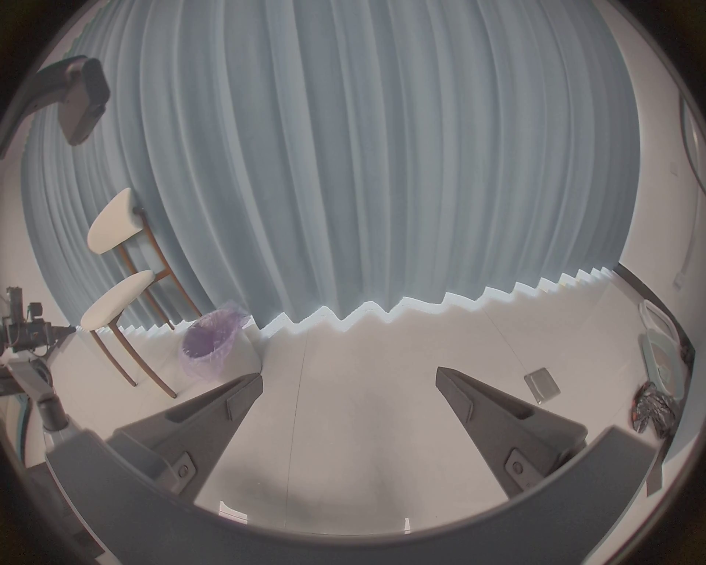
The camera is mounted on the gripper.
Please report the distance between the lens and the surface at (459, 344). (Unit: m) 0.628 meters.
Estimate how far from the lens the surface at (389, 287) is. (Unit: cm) 71.1 centimeters.
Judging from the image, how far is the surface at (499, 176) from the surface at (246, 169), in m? 0.786 meters.
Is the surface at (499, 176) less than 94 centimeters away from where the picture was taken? Yes.
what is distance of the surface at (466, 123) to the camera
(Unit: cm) 39.4 centimeters.
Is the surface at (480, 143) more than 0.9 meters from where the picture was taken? No.
